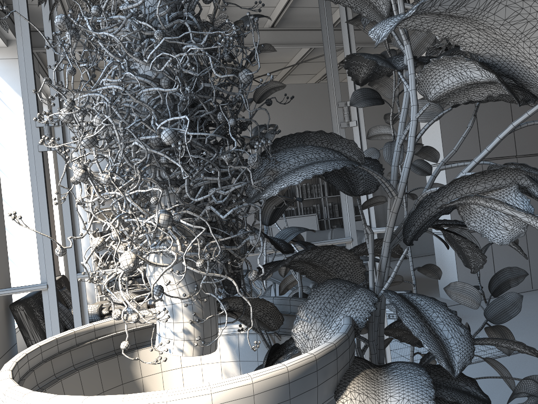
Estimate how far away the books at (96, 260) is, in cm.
798.4
